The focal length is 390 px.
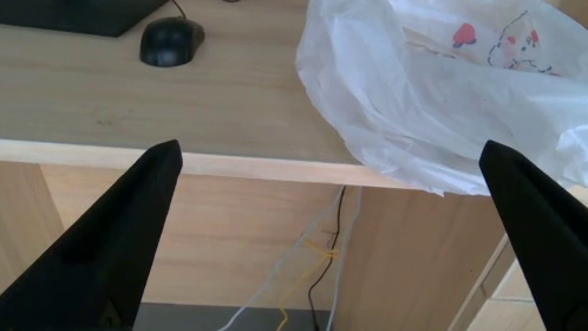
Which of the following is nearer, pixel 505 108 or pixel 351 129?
pixel 505 108

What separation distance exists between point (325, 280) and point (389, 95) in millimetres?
861

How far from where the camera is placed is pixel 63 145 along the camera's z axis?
0.256 metres

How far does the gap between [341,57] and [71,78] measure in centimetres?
23.6

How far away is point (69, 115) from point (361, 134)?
0.212m

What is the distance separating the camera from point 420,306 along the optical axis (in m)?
0.493

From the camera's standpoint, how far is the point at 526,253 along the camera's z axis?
0.335 feet

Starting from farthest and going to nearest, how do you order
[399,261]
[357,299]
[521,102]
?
[357,299] → [399,261] → [521,102]

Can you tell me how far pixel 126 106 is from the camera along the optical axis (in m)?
0.299

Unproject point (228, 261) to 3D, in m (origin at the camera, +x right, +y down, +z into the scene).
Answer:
(-0.172, 0.254, 1.019)

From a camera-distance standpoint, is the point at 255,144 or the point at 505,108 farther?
the point at 255,144

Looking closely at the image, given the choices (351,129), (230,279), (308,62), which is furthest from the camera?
(230,279)

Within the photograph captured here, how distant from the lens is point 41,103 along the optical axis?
0.295 meters

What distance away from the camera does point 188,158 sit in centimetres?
25.4

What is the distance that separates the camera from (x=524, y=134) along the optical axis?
175 mm

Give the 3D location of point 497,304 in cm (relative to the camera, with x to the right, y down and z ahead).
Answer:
(19.5, 13.3, 35.9)

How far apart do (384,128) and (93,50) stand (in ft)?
1.003

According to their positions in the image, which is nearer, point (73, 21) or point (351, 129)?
point (351, 129)

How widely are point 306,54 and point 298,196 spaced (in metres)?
0.592

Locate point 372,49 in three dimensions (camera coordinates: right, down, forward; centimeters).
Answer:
(4.9, -7.3, 23.9)

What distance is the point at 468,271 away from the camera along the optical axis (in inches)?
14.95

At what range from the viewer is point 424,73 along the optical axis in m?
0.214

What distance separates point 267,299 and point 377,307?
0.484 meters
